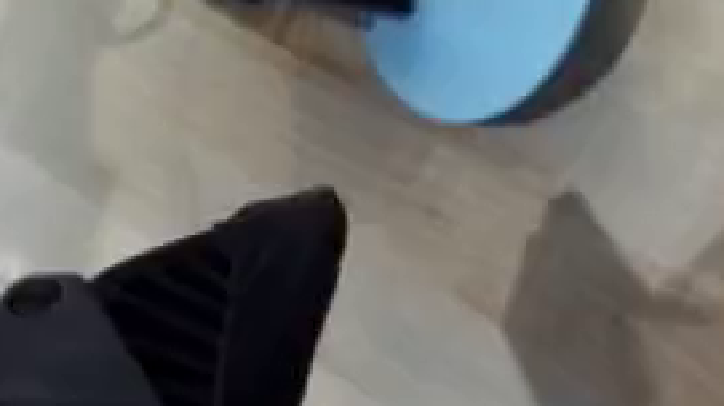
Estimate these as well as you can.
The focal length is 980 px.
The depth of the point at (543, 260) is 32.8 cm.
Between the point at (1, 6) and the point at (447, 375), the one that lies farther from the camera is the point at (1, 6).
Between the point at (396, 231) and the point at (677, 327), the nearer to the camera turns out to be the point at (677, 327).
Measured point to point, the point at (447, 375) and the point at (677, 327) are 8.3 cm apart.
